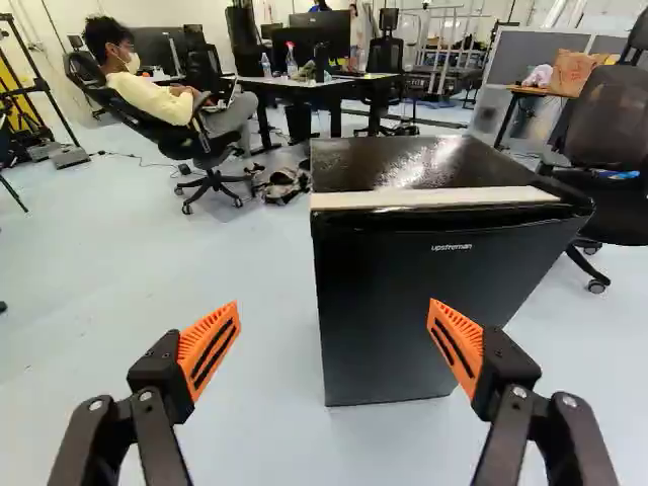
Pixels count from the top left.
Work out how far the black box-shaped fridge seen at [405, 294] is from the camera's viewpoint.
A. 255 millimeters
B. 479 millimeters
B.

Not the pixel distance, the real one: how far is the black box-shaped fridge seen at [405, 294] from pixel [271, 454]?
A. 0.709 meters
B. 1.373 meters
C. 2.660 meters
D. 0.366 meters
A.

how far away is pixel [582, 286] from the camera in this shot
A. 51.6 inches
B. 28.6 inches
A.

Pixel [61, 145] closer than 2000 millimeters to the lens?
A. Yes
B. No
B.

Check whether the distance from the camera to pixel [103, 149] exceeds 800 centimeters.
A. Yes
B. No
B.

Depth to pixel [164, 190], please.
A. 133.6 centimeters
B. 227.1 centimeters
B.

